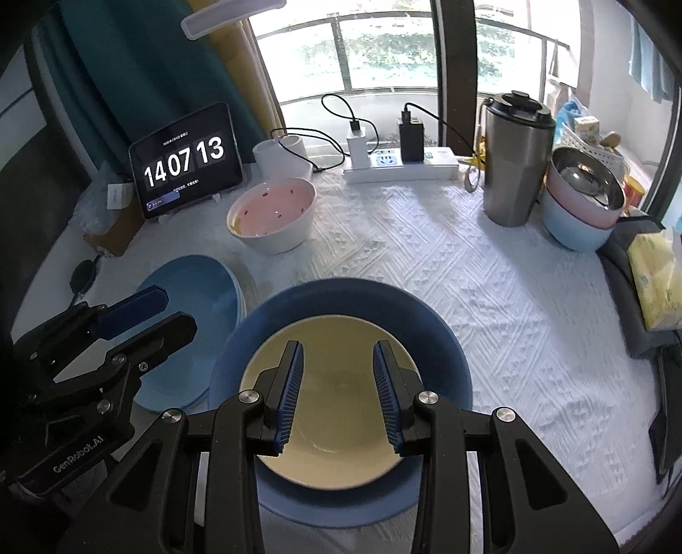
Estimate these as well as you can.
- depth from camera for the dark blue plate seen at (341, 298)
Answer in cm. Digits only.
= 18.9
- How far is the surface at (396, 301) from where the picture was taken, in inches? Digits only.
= 6.8
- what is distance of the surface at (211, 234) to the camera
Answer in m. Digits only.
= 0.384
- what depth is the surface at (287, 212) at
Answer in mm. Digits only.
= 362
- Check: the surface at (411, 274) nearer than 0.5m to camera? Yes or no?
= yes
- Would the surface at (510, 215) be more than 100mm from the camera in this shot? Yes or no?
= yes
